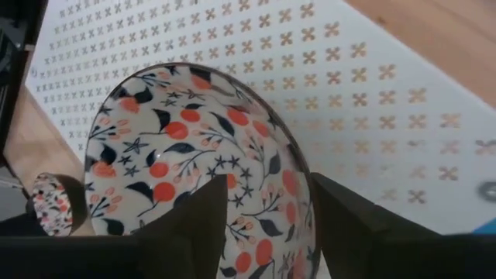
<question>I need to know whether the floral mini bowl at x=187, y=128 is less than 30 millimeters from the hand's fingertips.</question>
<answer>No.</answer>
